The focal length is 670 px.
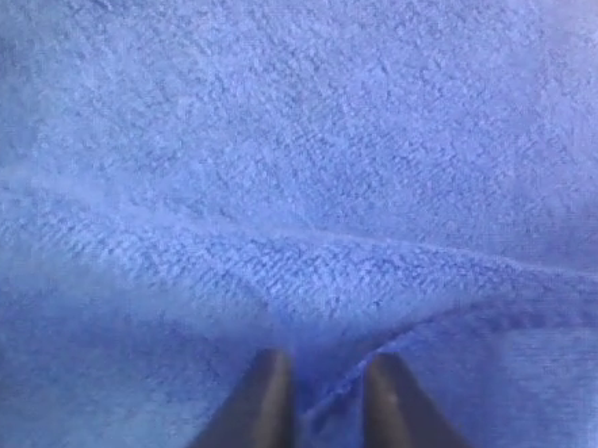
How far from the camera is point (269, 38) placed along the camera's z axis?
0.141 m

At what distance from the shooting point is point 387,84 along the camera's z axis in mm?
141

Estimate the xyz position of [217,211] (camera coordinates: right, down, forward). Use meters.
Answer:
(-0.016, -0.002, 0.135)

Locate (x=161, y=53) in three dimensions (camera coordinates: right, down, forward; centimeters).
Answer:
(-2.8, -3.5, 13.9)

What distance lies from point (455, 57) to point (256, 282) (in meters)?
0.065

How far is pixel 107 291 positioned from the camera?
126 millimetres

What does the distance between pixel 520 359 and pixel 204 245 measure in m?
0.060

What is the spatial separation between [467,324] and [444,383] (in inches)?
0.49

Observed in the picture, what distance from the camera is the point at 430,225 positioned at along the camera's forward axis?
0.138 m

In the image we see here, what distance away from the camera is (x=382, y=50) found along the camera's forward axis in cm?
14.2

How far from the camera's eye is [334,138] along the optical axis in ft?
0.455

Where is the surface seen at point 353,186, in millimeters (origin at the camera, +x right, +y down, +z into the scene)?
(11, -8, 138)

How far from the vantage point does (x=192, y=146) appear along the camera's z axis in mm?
137

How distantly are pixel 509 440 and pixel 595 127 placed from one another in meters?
0.071

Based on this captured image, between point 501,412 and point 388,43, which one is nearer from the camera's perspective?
point 501,412

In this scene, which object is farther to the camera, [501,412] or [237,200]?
[237,200]

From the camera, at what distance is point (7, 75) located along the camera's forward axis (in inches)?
5.42

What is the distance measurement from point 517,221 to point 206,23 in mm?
77

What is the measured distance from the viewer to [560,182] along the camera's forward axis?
140 millimetres
